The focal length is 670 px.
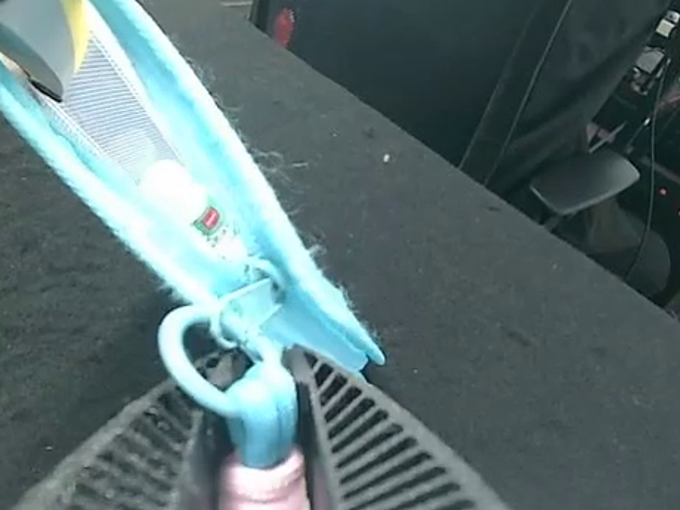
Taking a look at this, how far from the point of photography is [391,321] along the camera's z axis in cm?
34.1

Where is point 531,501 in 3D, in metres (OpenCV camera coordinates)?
(0.082, 0.106, 0.294)

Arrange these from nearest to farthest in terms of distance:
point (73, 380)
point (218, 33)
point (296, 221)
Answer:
1. point (73, 380)
2. point (296, 221)
3. point (218, 33)

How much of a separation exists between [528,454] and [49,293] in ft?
0.734

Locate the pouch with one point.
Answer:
(121, 121)

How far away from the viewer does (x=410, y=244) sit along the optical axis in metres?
0.395

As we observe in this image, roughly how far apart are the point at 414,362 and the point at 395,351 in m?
0.011

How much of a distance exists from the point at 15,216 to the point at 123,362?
9.3 cm

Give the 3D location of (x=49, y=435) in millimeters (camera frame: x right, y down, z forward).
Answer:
(-104, 65, 236)

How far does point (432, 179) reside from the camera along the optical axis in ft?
1.498

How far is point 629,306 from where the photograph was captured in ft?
1.395

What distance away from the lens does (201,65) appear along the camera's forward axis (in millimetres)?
459

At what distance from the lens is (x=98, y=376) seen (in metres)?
0.259

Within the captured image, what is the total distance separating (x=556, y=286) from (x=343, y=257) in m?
0.140

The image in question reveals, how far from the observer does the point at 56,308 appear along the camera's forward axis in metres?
0.274

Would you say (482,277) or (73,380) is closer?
(73,380)

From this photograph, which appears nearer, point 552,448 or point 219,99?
point 552,448

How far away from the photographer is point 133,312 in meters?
0.287
